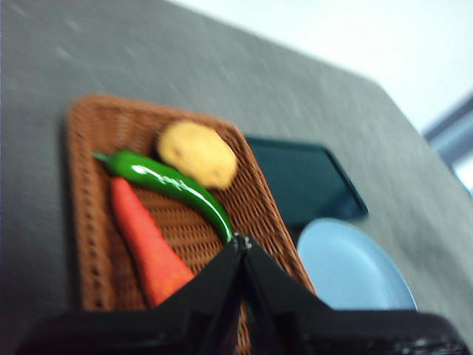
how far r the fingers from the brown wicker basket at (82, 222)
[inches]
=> approximately 6.1 in
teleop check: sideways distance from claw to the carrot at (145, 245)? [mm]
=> left 80 mm
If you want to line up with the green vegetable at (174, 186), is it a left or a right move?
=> left
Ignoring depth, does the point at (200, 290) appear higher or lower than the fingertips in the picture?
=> lower
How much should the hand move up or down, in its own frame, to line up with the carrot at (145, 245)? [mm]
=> down 79 mm
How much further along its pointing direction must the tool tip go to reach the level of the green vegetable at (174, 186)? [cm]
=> approximately 19.9 cm
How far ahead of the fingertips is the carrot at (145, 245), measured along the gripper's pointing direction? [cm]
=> approximately 12.8 cm
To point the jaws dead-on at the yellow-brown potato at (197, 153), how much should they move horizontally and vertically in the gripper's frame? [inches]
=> left 1.8 in, then down 0.9 in
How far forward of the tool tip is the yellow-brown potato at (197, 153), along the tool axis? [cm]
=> approximately 21.3 cm
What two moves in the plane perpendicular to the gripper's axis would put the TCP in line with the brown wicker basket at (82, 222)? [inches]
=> left 4.5 in, then down 1.7 in
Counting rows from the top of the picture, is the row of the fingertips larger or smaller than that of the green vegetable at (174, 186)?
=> larger
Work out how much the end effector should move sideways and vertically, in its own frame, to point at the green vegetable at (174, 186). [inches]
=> left 2.7 in, then down 2.1 in
